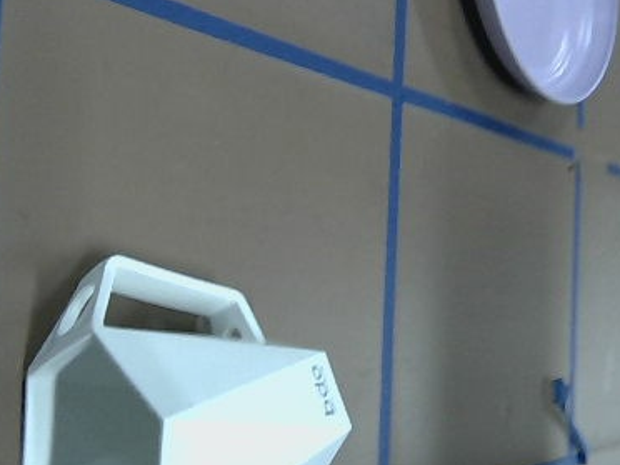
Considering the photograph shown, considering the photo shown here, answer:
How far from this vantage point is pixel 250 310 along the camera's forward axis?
0.360 m

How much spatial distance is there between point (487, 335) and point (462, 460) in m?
0.083

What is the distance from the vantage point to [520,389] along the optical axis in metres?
0.548

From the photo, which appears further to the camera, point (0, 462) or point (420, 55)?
point (420, 55)

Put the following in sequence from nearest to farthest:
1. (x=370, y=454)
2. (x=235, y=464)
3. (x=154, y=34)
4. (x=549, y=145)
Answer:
(x=235, y=464) < (x=154, y=34) < (x=370, y=454) < (x=549, y=145)

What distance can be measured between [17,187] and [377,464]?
25.3 cm

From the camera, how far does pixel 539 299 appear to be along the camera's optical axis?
1.873 ft

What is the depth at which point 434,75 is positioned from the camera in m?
0.472

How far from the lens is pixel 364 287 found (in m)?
0.421

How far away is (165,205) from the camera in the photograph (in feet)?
1.066

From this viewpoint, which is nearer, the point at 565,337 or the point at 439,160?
the point at 439,160

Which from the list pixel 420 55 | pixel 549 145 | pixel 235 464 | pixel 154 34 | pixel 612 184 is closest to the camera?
pixel 235 464

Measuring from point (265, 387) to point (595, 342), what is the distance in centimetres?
44.4

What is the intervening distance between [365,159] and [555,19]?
249 mm

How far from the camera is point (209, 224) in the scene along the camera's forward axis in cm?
34.2

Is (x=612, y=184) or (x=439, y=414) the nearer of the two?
(x=439, y=414)

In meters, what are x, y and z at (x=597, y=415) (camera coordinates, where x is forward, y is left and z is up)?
(0.643, -0.237, -0.151)

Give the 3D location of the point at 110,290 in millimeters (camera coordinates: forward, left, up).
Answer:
(301, 78, -23)

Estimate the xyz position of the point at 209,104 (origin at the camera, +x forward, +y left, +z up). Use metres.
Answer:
(0.343, 0.045, 0.057)

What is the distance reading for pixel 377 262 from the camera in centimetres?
43.0

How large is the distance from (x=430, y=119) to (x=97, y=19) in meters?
0.231

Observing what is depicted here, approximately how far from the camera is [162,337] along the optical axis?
0.863 ft

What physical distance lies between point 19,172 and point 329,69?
0.182 m
